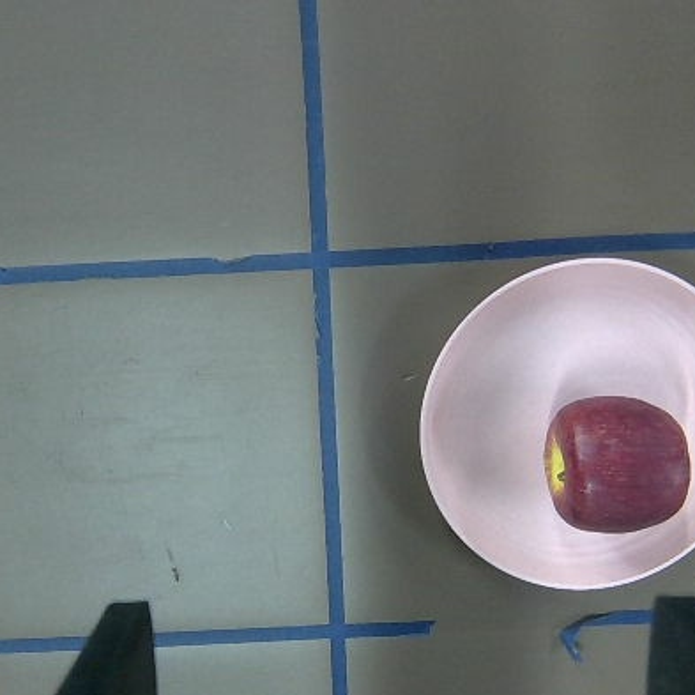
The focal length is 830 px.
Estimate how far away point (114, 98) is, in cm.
47.1
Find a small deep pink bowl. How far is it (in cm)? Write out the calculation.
Location: (579, 328)
Endpoints: (589, 259), (589, 588)
Size in pixels = 588 - 259 = 329 px
True size ≈ 19.6 cm
Depth = focal length * true size / size in pixels = 830 * 19.6 / 329 = 49.4 cm
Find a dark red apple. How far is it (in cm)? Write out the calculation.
Location: (618, 460)
Endpoints: (545, 464), (688, 464)
Size in pixels = 688 - 545 = 143 px
True size ≈ 7.5 cm
Depth = focal length * true size / size in pixels = 830 * 7.5 / 143 = 43.5 cm
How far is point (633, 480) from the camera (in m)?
0.432
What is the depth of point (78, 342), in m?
0.499
